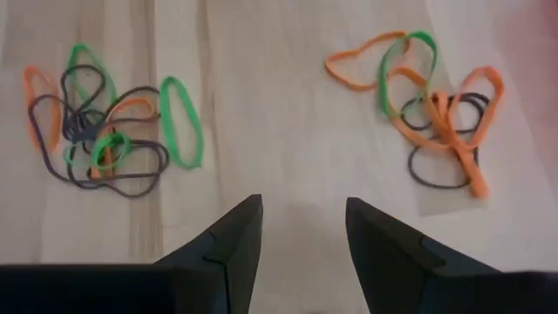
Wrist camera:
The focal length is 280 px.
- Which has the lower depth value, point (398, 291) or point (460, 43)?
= point (398, 291)
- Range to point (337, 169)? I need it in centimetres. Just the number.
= 21.1
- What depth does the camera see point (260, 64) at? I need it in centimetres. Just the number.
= 23.4
